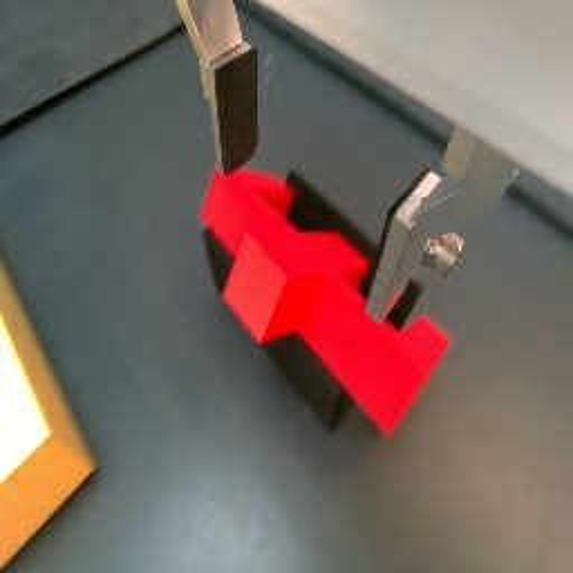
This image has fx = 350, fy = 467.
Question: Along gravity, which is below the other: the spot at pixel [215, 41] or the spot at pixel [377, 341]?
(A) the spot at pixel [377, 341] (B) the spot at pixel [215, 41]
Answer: A

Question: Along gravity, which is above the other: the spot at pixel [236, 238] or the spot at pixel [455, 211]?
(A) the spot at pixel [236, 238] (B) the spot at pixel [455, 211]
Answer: B

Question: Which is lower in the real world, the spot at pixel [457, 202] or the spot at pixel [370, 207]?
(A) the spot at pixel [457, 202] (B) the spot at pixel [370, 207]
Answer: B

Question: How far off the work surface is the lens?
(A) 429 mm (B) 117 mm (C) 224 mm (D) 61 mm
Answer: C

